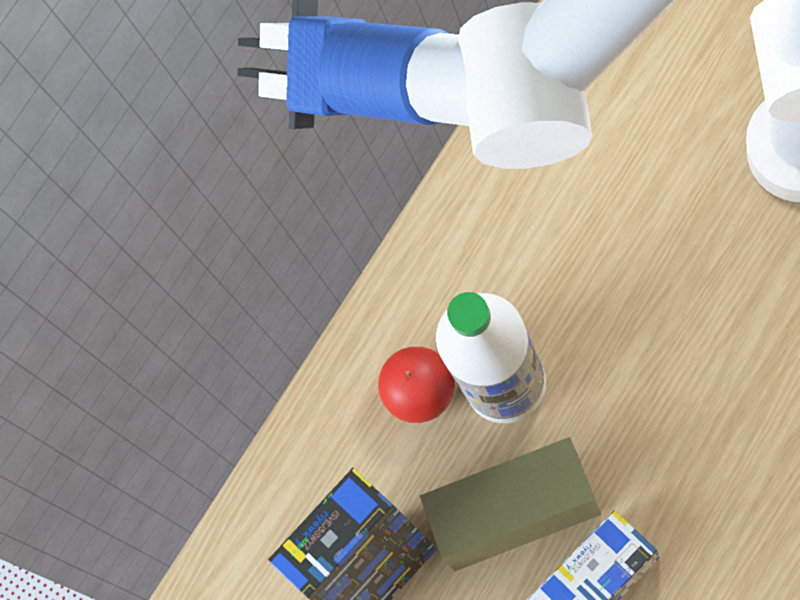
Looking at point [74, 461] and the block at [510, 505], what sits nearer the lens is the block at [510, 505].
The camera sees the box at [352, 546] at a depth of 4.4 feet.
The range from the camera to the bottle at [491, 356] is 4.5 feet.
